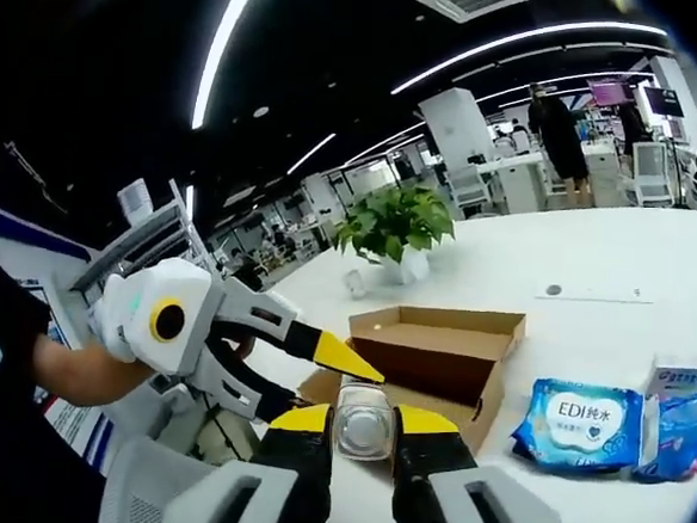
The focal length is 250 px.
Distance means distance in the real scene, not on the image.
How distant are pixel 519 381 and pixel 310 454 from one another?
37.6 cm

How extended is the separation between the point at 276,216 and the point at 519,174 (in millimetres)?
5417

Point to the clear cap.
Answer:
(362, 426)

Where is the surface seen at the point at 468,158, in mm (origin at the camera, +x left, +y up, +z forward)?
(-2531, 2302, 4699)

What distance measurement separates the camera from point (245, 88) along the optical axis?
2.09 metres

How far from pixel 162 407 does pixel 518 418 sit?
1.91 m

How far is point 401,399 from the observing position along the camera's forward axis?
14.80 inches

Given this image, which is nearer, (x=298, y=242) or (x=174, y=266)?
(x=174, y=266)

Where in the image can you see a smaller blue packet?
(684,426)

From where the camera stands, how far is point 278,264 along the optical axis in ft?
18.76

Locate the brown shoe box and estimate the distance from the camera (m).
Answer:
[443, 358], 0.324 m

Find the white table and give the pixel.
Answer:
(530,275)

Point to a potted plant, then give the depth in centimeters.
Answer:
(398, 229), 71.1 centimeters

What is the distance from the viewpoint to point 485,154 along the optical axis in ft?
14.62

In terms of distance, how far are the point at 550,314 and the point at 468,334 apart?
181 mm

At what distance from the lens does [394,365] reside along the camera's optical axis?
1.357ft

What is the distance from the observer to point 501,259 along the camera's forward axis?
64.9cm

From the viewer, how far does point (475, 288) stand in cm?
58.7

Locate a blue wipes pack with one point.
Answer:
[575, 424]

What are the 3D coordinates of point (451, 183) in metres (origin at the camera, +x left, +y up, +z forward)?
(-1.389, 1.102, 3.144)

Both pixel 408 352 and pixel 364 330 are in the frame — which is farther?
pixel 364 330

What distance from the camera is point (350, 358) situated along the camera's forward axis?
148mm

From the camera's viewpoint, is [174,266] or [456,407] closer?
[174,266]
